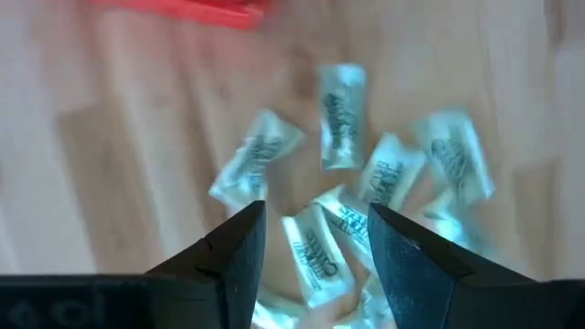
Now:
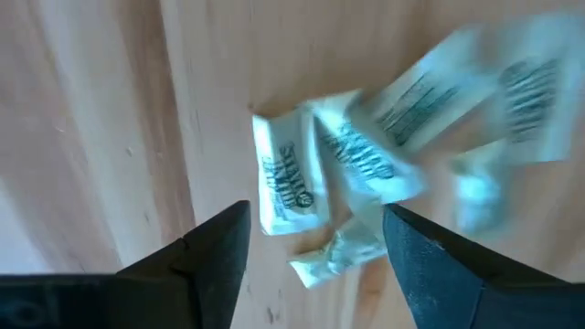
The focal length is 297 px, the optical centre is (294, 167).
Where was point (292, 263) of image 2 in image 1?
[336, 327]
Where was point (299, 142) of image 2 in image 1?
[316, 227]
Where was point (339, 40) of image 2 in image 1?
[322, 158]
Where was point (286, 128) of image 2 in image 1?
[305, 219]
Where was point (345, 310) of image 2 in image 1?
out of view
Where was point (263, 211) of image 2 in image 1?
[303, 287]
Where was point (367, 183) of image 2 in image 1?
hidden
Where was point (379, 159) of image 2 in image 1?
hidden
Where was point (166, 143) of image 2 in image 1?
hidden
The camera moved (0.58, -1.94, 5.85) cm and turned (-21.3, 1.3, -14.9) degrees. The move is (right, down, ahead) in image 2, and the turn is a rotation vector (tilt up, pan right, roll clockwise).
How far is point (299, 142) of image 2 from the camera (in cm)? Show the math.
Same point in image 1: (316, 227)
Lens distortion: small
Corrected for the turn = (316, 227) rotated by (21.3, -1.3, 14.9) degrees = (307, 119)
Shift in y = 119 - 142 = -23 px
Pixels from centre = 119 - 167 = -48 px
Depth = (focal length * move down - pixels from centre * move ahead) / shift = (297 * (-1.94) - (-48) * 5.85) / (-23) = (-576.18 - (-280.8)) / (-23) = -295.38 / (-23) = 12.8 cm
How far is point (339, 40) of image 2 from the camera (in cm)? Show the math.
Same point in image 1: (322, 158)
Lens distortion: small
Corrected for the turn = (322, 158) rotated by (21.3, -1.3, 14.9) degrees = (334, 50)
Shift in y = 50 - 40 = 10 px
Pixels from centre = 50 - 167 = -117 px
Depth = (focal length * move down - pixels from centre * move ahead) / shift = (297 * (-1.94) - (-117) * 5.85) / 10 = (-576.18 - (-684.45)) / 10 = 108.27 / 10 = 10.8 cm
